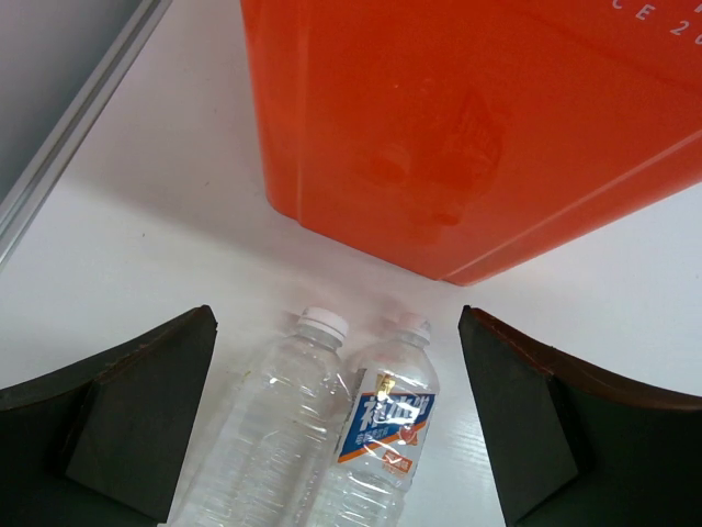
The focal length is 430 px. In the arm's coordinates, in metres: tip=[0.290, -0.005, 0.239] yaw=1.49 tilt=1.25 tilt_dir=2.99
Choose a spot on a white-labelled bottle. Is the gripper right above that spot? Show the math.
White-labelled bottle: pixel (366, 482)
Where the gripper would land: (292, 382)
Error right in the image ≈ 0.053 m
Error up in the image ≈ -0.070 m
Image right, in the arm's axes = (cos(yaw), sin(yaw)) = (cos(1.49), sin(1.49)) = (0.081, 0.997)
Image up, in the arm's axes = (-sin(yaw), cos(yaw)) = (-0.997, 0.081)
Move = error right × image right + error up × image up = 0.053 × (0.081, 0.997) + (-0.070) × (-0.997, 0.081) = (0.074, 0.047) m
Target = tip + move = (0.290, -0.005) + (0.074, 0.047) = (0.364, 0.042) m
Distance to move = √(0.074² + 0.047²) = 0.088 m
Lined up (within 0.02 m)? 0.088 ≥ 0.02, so no
